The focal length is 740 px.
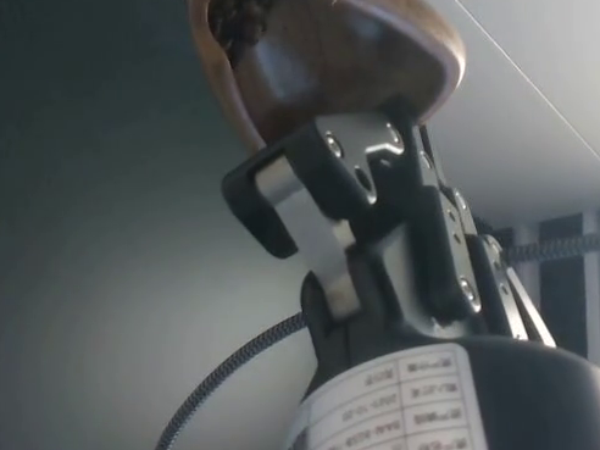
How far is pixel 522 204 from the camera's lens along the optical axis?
207.5 cm

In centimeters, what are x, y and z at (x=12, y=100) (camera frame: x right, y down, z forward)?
(-43.2, -18.7, 112.5)

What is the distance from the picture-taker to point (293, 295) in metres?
1.513

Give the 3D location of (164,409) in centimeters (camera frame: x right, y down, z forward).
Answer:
(-22.1, 30.0, 121.0)

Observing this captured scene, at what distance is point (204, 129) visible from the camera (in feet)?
4.646

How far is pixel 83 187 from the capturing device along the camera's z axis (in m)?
1.185

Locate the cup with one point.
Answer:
[322,34]

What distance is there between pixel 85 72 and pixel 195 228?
12.85 inches

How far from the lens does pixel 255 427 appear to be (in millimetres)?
1375

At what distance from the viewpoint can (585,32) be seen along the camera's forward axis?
54.80 inches

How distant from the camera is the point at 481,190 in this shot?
202.9 cm

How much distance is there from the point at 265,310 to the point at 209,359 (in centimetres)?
17.6

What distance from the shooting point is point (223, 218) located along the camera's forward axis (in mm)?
1406

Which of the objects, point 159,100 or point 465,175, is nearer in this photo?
point 159,100

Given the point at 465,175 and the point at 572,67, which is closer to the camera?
the point at 572,67

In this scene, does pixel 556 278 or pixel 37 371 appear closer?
pixel 37 371

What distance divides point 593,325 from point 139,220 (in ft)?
4.324

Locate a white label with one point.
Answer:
(395, 414)

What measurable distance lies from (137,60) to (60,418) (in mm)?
632
